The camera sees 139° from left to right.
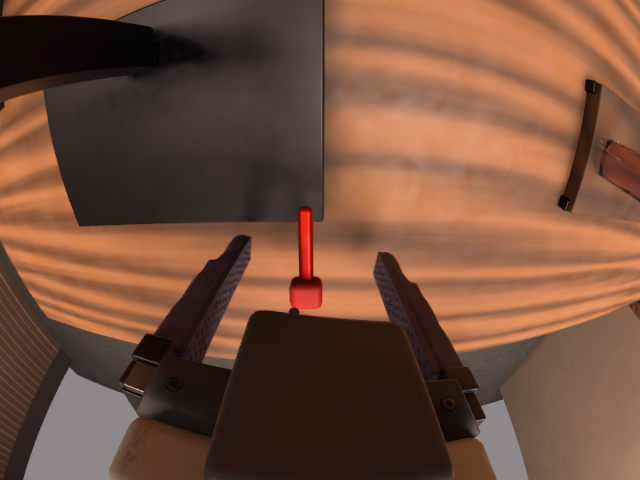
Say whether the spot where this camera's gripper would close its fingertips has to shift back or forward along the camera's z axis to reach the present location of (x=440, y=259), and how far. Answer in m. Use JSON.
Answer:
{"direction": "forward", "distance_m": 0.037}

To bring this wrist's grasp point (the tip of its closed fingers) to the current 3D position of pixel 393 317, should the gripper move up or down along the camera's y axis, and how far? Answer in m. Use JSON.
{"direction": "down", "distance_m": 0.028}

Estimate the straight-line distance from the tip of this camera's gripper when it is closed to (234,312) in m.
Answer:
0.125

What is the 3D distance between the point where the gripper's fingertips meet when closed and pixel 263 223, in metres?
0.047

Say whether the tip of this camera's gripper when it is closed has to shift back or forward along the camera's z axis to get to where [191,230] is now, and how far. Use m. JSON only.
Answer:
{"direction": "forward", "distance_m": 0.022}

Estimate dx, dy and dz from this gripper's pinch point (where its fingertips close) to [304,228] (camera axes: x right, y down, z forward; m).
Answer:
(-0.004, -0.016, -0.032)

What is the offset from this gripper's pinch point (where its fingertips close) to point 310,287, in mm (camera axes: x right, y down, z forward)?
(-1, 15, -31)

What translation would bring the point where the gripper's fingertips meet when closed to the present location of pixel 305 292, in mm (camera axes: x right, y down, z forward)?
(-4, 18, -32)

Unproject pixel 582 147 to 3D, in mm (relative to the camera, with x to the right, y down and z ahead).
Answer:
(222, -78, 134)

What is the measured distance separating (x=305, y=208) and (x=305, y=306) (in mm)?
52

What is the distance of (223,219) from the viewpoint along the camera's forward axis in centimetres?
16.5

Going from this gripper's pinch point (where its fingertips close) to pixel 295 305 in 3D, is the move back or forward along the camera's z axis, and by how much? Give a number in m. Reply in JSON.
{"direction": "back", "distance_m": 0.029}

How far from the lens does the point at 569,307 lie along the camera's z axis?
26.0 centimetres

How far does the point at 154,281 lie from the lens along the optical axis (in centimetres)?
22.3

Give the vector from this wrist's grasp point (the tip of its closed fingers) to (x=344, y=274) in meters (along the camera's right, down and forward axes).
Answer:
(0.024, 0.018, 0.045)

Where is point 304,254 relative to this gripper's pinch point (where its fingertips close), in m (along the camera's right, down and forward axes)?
(-0.004, -0.002, -0.029)

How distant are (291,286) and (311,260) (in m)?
0.018

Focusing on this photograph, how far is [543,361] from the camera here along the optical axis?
1533 mm

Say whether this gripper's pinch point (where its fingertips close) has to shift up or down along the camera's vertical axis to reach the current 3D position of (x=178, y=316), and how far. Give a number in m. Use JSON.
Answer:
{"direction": "down", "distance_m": 0.018}
